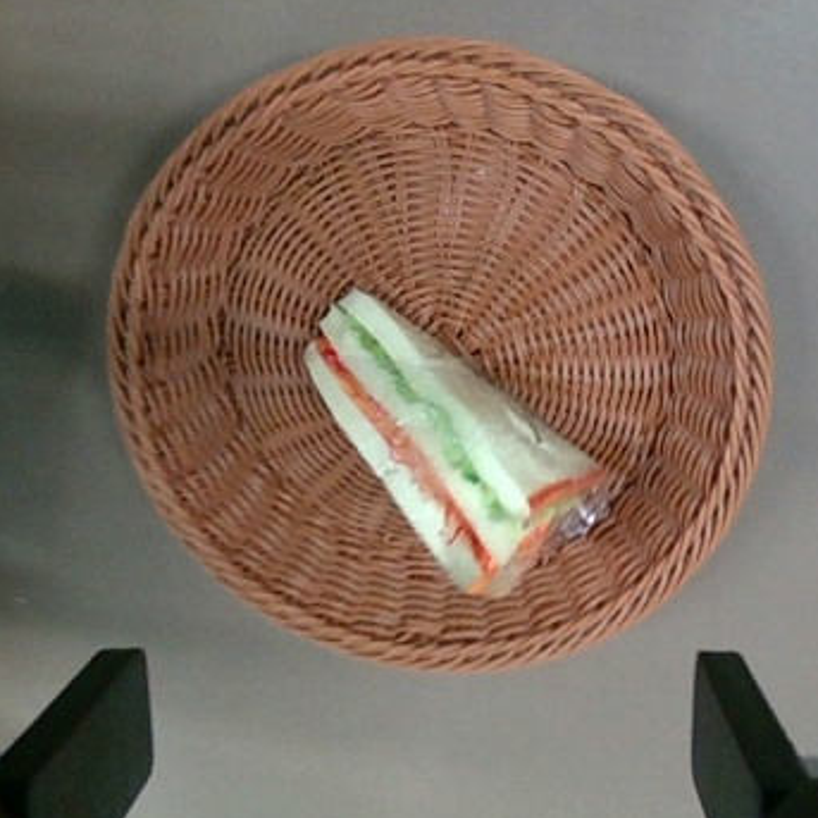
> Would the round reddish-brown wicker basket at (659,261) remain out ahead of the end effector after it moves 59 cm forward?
No.
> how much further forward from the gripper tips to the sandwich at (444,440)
21.0 cm.
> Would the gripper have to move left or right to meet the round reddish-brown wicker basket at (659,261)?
Right.
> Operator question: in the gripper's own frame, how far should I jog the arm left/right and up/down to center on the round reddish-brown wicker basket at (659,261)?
Right 8.7 cm, up 5.7 cm.
